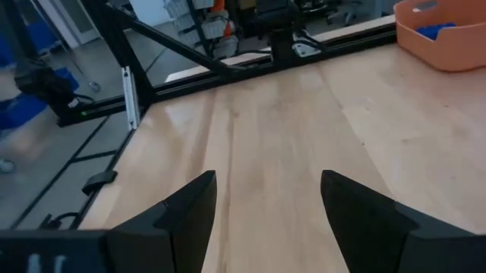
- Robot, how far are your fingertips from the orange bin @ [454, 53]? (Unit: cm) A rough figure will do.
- About 44 centimeters
